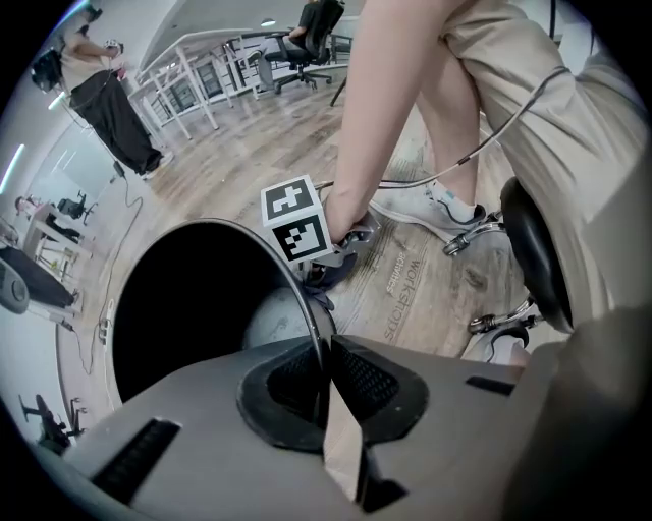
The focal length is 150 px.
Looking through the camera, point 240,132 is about 711 millimetres away.
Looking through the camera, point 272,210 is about 160 millimetres away.
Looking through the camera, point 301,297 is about 90 millimetres away.
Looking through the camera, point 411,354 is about 69 millimetres away.
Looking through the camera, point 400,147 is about 529 millimetres away.
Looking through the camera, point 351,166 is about 174 millimetres away.
